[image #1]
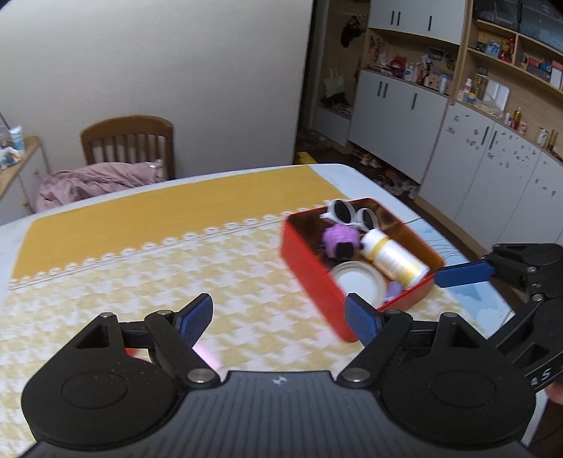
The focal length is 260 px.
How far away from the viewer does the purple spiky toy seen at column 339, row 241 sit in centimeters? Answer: 36.2 cm
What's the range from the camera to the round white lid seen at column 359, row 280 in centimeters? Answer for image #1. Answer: 31.8 cm
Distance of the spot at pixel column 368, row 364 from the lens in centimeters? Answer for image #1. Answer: 6.2 cm
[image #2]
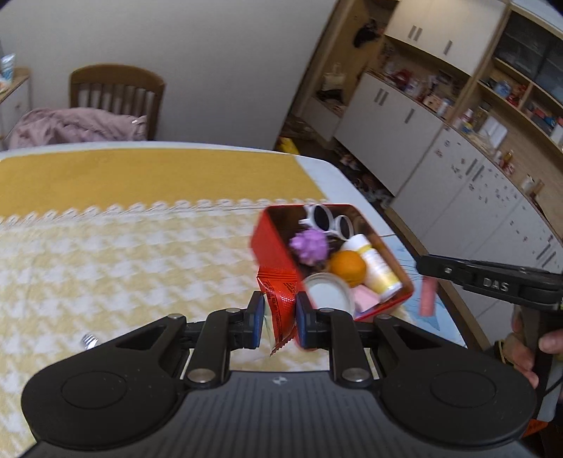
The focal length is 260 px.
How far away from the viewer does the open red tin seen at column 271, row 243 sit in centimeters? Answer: 32.3 cm
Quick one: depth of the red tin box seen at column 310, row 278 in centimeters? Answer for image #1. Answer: 32.9 cm
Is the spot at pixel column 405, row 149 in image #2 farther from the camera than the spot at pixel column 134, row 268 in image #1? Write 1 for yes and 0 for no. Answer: 1
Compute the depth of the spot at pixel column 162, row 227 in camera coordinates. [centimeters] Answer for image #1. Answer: 41.7 cm
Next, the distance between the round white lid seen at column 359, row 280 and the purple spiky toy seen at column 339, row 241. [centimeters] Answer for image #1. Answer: 6.7 cm
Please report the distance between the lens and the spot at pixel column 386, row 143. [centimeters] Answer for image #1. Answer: 221.1 cm
